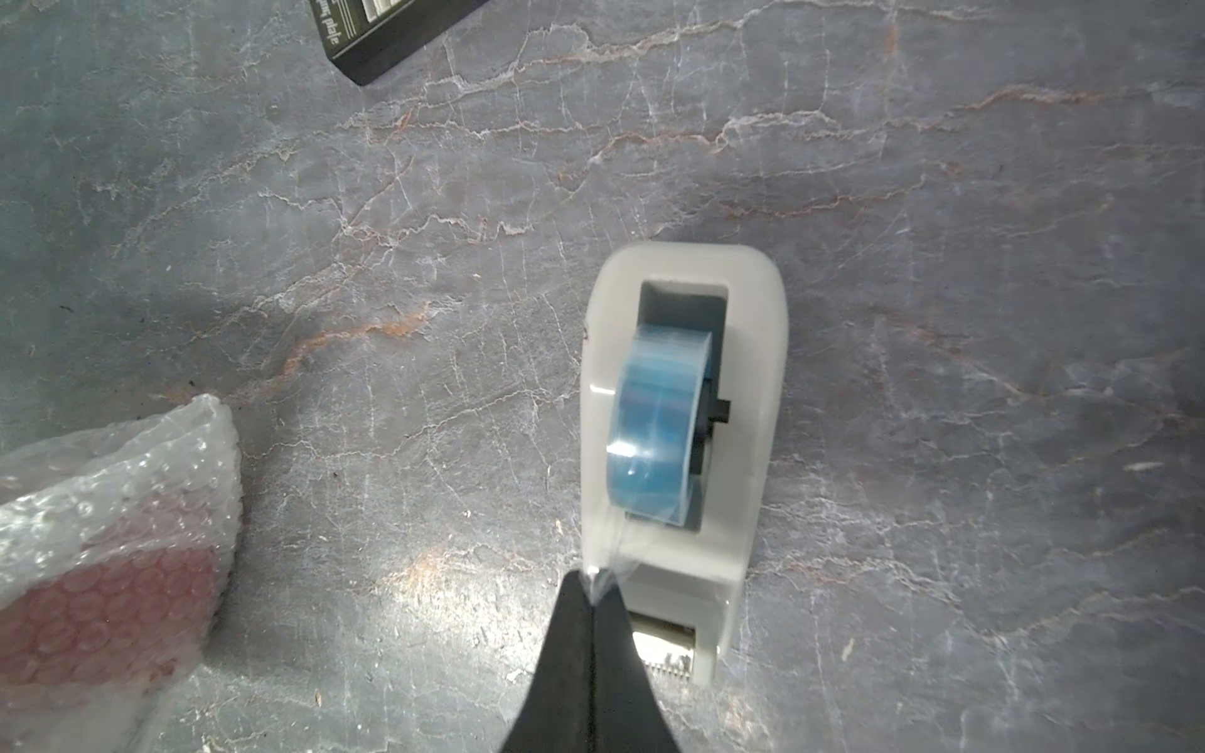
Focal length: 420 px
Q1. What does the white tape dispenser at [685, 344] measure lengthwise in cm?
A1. 10.8 cm.

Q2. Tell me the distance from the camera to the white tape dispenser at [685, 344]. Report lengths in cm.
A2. 10.4 cm.

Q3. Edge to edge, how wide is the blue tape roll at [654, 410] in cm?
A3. 1.9 cm.

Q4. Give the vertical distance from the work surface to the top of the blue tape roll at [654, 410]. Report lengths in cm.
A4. 6.4 cm.

